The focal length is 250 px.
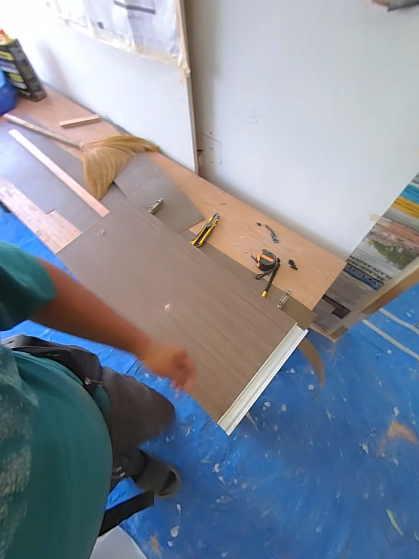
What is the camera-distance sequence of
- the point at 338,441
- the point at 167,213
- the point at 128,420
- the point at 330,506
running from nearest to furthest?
the point at 128,420
the point at 167,213
the point at 330,506
the point at 338,441

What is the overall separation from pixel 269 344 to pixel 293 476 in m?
0.798

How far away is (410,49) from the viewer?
543 mm

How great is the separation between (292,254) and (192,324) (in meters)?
0.405

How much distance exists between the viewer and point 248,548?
963 mm

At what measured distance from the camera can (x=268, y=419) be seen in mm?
1168

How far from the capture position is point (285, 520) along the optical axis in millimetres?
1001

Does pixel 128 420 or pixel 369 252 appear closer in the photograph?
pixel 128 420

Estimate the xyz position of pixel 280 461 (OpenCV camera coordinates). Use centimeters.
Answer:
(30.7, 78.2, 109.3)

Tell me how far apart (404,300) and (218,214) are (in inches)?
47.32

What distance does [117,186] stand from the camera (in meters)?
1.011

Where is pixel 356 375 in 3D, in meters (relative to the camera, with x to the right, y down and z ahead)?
(0.718, 0.468, 1.241)

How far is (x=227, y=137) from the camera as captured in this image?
3.159ft

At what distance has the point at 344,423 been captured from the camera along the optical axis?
1.153 m

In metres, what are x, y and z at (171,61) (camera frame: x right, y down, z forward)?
(-0.116, -0.671, 0.781)

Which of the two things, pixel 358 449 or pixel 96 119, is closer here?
pixel 358 449

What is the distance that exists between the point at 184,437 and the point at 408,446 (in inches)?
38.17

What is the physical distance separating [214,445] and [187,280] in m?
0.804

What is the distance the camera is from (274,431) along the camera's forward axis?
114.6 cm

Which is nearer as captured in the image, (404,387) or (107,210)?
(107,210)

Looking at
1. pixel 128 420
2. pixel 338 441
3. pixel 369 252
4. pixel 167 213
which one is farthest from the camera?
pixel 338 441

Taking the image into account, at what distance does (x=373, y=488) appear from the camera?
1.040 meters

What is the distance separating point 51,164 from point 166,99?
559mm
